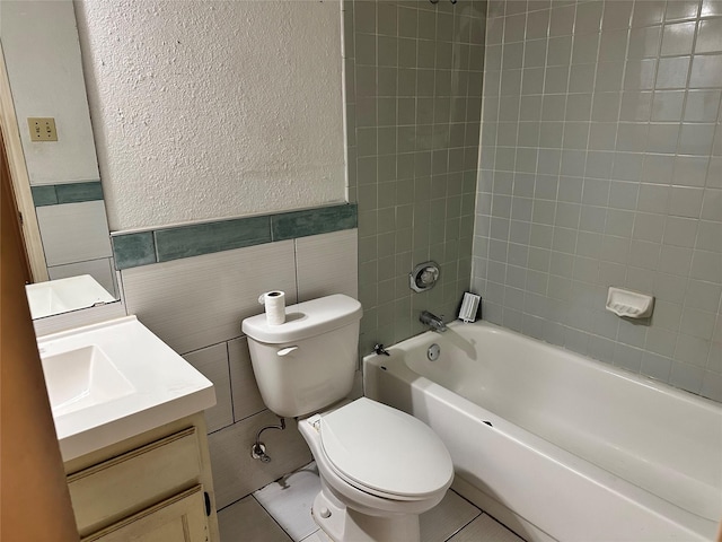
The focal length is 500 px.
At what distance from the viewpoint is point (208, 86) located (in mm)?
1488

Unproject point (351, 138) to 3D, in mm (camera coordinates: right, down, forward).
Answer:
(-35, -486, 1848)

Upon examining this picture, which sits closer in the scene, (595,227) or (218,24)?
(218,24)

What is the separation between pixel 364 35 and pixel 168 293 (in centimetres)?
111

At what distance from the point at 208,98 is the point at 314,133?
1.29 feet

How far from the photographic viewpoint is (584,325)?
2.10 m

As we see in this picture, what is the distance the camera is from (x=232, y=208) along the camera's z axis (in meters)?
1.62

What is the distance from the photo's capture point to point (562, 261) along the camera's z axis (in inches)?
83.6

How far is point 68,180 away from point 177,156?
0.30 meters

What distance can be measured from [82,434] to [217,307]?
746 mm

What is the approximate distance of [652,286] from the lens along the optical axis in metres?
1.87

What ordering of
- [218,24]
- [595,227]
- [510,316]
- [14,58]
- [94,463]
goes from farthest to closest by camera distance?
[510,316] > [595,227] > [218,24] > [14,58] > [94,463]

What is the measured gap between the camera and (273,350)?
62.7 inches

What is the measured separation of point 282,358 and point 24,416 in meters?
1.36

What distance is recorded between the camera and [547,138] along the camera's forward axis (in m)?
2.08

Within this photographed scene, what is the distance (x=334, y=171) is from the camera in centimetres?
184

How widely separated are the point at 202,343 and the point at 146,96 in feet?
2.50

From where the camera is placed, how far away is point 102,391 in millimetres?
1192

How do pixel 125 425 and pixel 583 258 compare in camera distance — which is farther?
pixel 583 258

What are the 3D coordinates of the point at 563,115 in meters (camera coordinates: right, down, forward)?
(0.81, -0.62, 2.01)

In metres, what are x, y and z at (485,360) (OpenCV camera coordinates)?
(0.59, 0.42, 2.39)

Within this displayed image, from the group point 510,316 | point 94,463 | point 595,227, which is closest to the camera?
point 94,463
